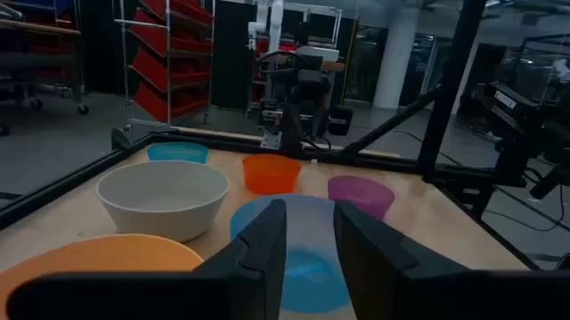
**Question:** Tell me how far the end effector's fingertips are from the white bowl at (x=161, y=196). In centimeters, please.
**Answer:** About 42.5 cm.

